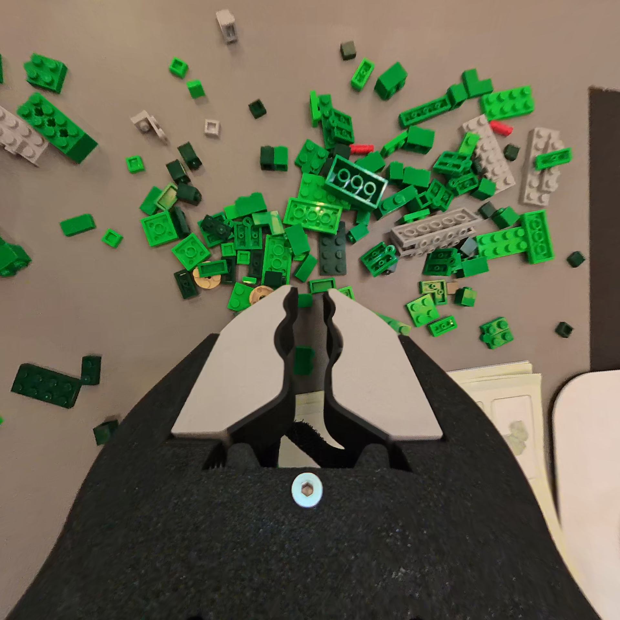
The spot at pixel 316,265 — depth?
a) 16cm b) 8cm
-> a
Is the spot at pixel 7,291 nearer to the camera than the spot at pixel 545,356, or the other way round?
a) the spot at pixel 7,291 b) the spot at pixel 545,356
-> a
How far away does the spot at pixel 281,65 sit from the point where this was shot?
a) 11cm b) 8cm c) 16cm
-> c
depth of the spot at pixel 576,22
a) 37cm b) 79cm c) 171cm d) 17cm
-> d
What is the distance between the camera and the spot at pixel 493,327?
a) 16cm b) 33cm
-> a
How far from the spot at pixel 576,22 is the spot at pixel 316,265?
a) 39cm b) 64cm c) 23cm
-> c
